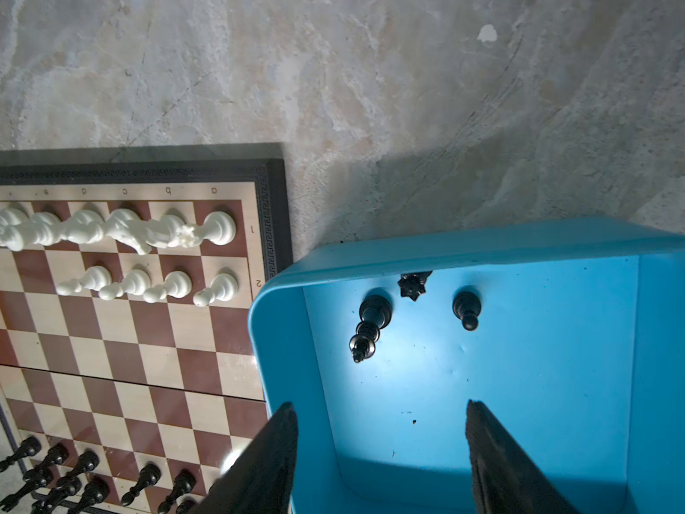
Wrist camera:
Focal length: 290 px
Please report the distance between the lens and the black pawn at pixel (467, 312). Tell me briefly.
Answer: Somewhere near 14.2 cm.
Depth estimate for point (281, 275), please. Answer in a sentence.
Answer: I'd estimate 13.0 cm.
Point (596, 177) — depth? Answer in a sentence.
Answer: The camera is 12.5 cm from point (596, 177).
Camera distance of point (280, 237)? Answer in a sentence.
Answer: It's roughly 17.6 cm from the lens.
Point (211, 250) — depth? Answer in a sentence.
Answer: The camera is 18.7 cm from point (211, 250).
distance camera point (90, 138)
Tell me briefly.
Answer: 21.1 cm or so.
